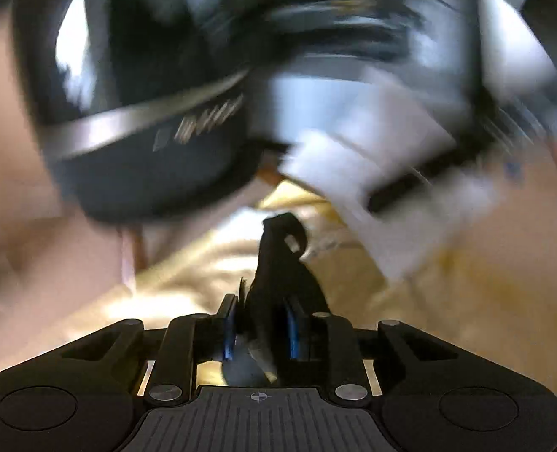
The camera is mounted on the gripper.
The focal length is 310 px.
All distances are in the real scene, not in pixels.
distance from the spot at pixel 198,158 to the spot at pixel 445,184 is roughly 15.9 cm
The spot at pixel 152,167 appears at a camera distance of 19.7 cm.
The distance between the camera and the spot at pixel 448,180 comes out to 15.1 cm.
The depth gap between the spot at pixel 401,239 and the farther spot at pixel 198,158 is 3.4 cm.
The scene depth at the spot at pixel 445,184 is 15.3 cm.
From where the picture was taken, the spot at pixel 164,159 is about 19.5 cm away.
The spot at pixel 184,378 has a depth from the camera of 6.4 cm.
